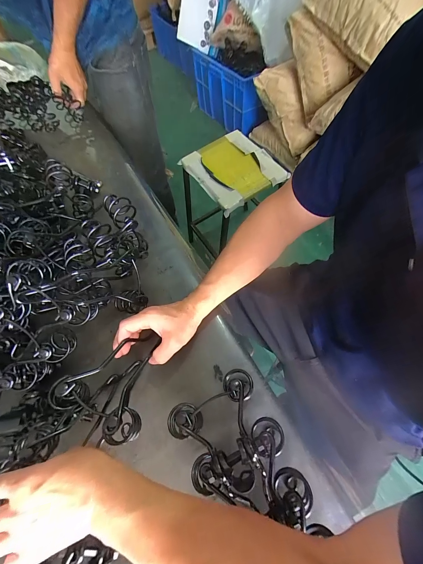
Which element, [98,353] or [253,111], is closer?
[98,353]

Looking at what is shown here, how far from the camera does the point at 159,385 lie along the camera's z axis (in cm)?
39.6

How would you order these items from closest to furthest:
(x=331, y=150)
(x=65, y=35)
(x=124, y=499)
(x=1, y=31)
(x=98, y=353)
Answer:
(x=124, y=499), (x=331, y=150), (x=98, y=353), (x=65, y=35), (x=1, y=31)

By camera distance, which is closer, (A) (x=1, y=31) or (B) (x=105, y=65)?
(B) (x=105, y=65)

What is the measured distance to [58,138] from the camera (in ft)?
2.25

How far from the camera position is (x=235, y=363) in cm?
39.9

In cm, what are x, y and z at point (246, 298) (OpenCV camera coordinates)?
(8.0, 3.8, 54.8)

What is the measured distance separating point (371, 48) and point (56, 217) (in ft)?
3.93

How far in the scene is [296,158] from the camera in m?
1.38

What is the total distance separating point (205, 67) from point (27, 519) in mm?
2280

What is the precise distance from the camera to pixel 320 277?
0.43 metres

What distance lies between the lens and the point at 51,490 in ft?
0.77

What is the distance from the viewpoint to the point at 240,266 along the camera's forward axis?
39.9 centimetres

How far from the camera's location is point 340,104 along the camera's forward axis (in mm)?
1050

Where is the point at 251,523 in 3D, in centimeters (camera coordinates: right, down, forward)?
(3.3, 19.9, 19.7)

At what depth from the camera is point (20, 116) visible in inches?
27.34

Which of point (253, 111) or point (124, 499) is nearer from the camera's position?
point (124, 499)

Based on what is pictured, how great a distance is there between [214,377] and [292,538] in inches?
8.50

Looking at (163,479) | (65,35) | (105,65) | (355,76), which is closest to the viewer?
(163,479)

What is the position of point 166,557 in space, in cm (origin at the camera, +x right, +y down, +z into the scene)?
(-3.6, 21.8, 18.9)

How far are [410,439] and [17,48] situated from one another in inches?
62.28

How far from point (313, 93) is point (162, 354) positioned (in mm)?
1392

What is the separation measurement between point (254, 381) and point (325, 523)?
0.19m
